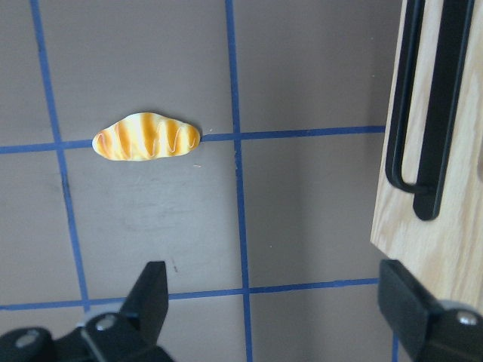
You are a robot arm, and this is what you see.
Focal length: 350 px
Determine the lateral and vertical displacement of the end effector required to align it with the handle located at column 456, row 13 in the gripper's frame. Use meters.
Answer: right by 0.129, up by 0.133
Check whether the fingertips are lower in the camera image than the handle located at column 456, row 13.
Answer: yes
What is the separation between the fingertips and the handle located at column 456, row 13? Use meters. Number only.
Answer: 0.218
